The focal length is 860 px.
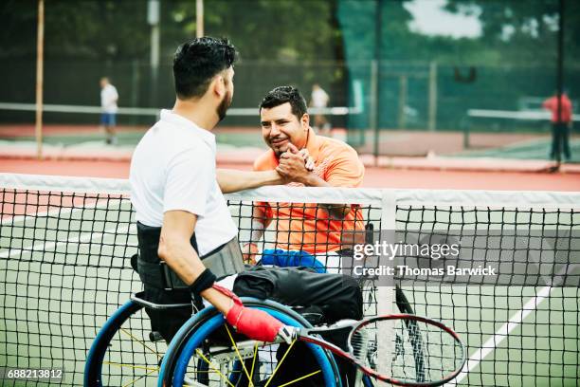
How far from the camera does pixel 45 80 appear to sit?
30828 millimetres

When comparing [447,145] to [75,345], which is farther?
[447,145]

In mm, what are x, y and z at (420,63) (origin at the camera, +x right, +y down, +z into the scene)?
(3485, -3485, 22938)

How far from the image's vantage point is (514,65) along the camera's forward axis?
23.5 metres

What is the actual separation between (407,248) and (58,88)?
28.6 metres

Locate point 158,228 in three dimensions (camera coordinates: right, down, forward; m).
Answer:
(-0.51, 0.13, 3.34)

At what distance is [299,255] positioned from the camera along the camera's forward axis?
164 inches

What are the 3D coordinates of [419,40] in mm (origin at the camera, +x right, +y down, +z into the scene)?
(3243, -3837, 21500)

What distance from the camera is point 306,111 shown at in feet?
16.0

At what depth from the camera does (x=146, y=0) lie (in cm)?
3466

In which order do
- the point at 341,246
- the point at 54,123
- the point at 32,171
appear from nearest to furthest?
the point at 341,246
the point at 32,171
the point at 54,123

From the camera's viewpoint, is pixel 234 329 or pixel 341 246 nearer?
pixel 234 329

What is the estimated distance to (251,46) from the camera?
34.9 metres

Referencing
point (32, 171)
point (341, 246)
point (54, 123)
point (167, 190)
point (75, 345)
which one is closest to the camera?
point (167, 190)

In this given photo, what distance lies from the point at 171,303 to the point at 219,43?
1054mm

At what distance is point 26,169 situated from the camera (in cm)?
1794

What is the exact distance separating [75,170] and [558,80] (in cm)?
1019

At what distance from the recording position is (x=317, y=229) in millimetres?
4441

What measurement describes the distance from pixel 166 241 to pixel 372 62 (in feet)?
54.7

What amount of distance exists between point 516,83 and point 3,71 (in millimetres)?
18284

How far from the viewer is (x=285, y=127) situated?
185 inches

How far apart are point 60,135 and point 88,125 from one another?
494 cm

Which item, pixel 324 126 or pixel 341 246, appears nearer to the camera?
pixel 341 246
